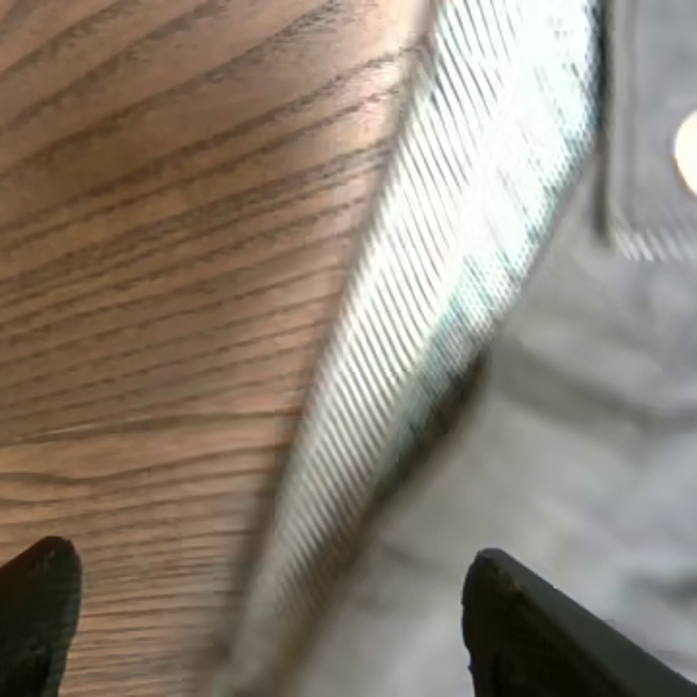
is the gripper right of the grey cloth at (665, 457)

nope

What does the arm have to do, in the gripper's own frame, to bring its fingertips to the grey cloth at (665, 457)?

right: 9.8 cm; down: 2.1 cm; forward: 5.9 cm

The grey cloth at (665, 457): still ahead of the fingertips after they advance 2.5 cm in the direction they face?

yep

